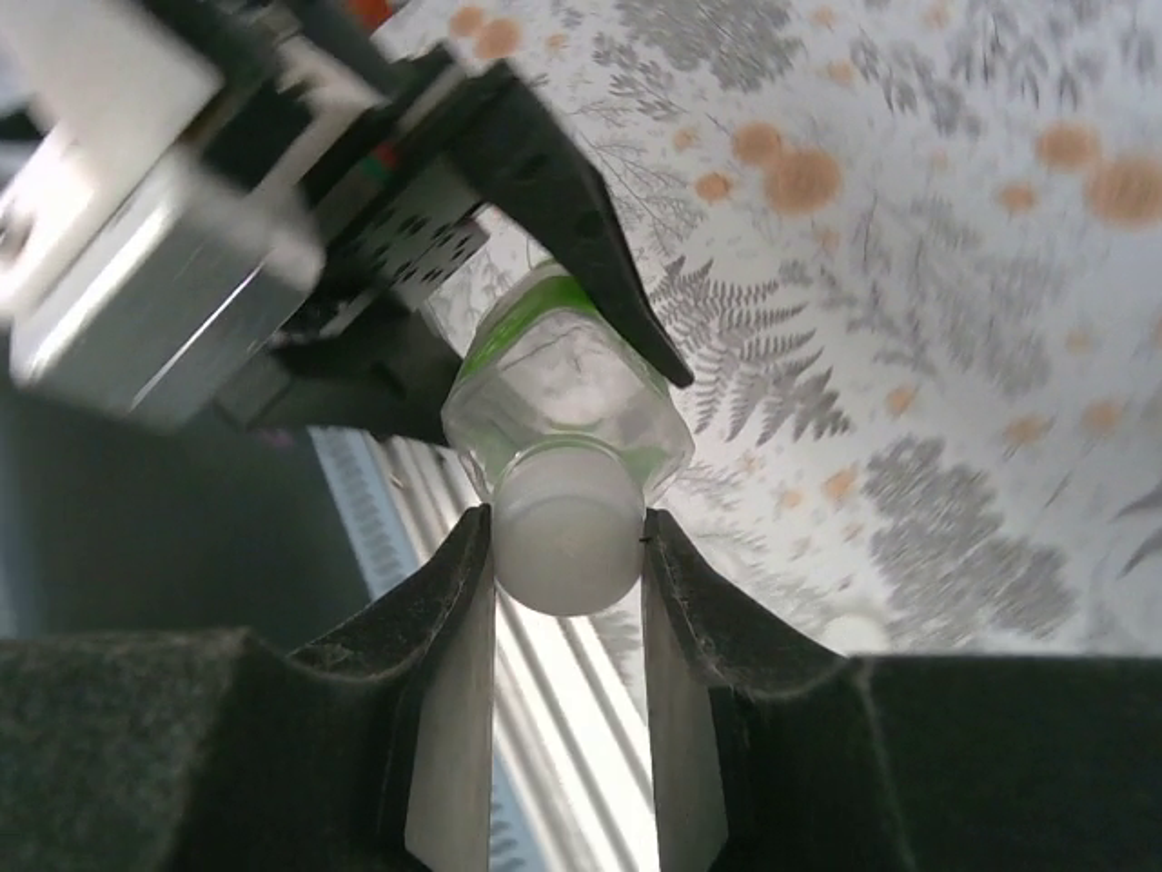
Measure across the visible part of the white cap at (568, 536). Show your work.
Physical span ≈ 3.4 cm
Opposite edges: (568, 447), (568, 614)
Span in the image = 614 - 447 = 167 px
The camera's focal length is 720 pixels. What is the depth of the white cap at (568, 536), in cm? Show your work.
Depth = focal length × physical span / span in the image = 720 × 3.4 / 167 = 14.7 cm
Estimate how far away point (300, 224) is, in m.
0.11
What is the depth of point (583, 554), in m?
0.14
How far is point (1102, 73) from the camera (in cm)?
39.9
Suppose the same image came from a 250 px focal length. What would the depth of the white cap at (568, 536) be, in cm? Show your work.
Depth = focal length × physical span / span in the image = 250 × 3.4 / 167 = 5.1 cm
